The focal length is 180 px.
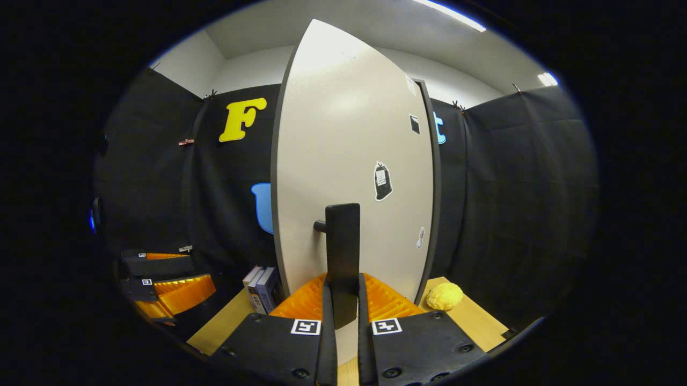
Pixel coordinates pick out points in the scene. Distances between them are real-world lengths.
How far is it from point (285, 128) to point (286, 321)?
0.141m

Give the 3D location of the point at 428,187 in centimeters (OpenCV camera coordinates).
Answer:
(16.7, -2.3, 31.6)

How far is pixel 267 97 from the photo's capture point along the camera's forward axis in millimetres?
764

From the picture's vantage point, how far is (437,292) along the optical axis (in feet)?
1.691

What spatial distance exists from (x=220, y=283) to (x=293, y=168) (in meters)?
1.109

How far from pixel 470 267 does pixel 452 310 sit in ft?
1.797

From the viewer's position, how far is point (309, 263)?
0.436 ft

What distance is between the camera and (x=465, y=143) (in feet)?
3.109

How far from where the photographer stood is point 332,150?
145 millimetres

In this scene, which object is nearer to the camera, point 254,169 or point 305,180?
point 305,180

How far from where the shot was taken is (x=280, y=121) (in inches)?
4.45

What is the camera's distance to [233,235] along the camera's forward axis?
29.07 inches

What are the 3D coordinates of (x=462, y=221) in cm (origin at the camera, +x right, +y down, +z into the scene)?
(81.0, 18.5, 97.9)

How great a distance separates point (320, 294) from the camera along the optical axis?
0.100 metres

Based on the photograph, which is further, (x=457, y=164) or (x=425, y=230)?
(x=457, y=164)

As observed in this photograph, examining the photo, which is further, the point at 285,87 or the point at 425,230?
the point at 425,230

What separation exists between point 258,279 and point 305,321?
56.7 cm
